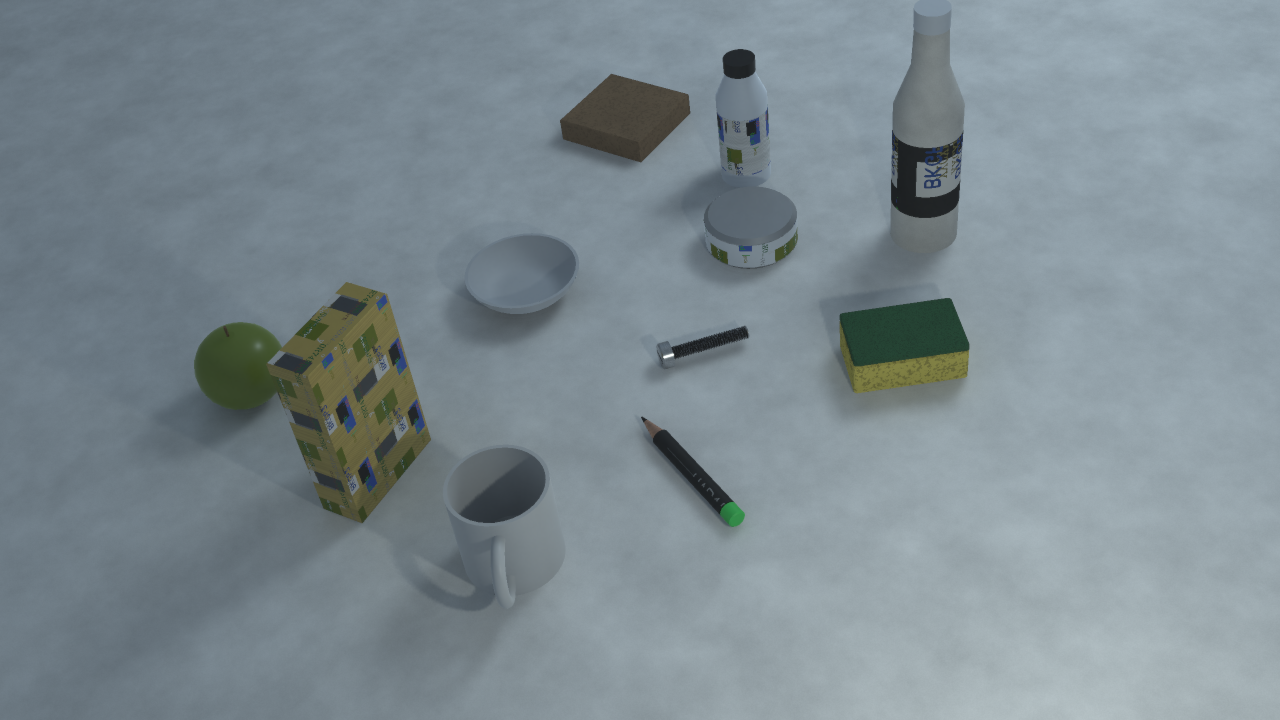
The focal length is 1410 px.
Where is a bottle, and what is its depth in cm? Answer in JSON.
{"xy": [743, 122], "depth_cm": 131.7}
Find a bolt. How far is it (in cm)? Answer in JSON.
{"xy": [698, 345], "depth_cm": 119.3}
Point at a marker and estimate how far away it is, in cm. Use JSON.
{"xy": [695, 475], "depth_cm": 108.8}
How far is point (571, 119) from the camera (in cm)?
144.2
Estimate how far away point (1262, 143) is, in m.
1.33
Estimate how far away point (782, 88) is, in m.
1.49
